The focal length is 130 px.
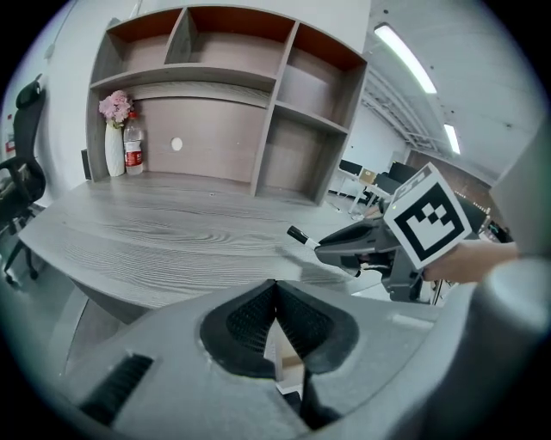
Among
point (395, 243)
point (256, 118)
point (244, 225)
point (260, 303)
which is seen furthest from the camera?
point (256, 118)

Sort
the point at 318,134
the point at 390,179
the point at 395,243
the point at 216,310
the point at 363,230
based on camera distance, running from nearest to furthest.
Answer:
the point at 216,310 → the point at 395,243 → the point at 363,230 → the point at 318,134 → the point at 390,179

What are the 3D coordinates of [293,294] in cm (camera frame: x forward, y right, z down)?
(8.1, 1.2, 5.3)

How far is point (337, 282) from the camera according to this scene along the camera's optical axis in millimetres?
199

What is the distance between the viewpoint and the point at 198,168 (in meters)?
0.429

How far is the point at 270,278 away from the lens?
180 millimetres

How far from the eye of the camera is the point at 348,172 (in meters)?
2.668

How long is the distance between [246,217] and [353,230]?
219 millimetres

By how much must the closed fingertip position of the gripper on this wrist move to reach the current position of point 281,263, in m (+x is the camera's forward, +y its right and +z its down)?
(0.099, 0.001, 0.022)

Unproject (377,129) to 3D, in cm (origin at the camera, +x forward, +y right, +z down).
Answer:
(280.8, 301.5, -262.9)

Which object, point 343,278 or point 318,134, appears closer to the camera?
point 343,278

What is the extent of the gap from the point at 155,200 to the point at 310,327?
383 millimetres

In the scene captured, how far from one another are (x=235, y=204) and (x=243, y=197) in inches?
2.20

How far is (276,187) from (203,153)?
308mm

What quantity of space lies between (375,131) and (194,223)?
15.755ft

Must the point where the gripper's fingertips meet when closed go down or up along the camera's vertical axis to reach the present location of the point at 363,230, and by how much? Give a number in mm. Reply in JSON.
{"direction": "up", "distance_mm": 34}

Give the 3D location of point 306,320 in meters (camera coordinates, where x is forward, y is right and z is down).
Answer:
(0.064, 0.019, 0.061)

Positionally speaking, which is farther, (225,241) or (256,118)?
(256,118)

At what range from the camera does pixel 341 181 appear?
333.3 cm

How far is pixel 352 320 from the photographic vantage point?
42 millimetres

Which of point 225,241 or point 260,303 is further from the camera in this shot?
point 225,241

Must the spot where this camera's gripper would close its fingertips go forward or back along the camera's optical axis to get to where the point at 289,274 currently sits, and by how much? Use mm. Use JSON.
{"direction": "forward", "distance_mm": 83}

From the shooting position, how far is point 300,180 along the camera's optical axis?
0.535 metres

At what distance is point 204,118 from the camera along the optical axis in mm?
338

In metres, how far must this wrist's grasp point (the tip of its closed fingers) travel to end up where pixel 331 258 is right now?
0.096

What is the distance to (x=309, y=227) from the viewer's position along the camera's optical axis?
1.075 ft

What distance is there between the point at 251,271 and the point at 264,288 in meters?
0.097
